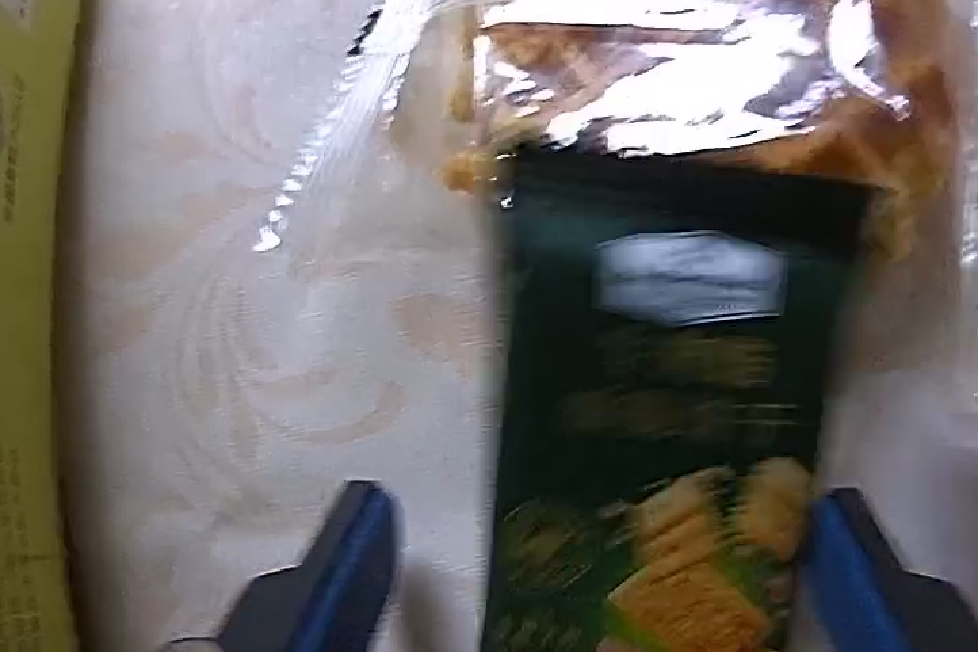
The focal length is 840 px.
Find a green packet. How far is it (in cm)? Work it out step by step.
Pixel: (676, 294)
Opposite edges: (499, 444), (810, 488)
Apparent span = √((810 − 499)² + (488 − 444)²) = 314 px
Real span ≈ 4.7 cm
Depth = focal length × real span ÷ apparent span = 840 × 4.7 ÷ 314 = 12.6 cm
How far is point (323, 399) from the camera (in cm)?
14.4
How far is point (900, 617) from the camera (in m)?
0.083
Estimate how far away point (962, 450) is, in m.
0.134
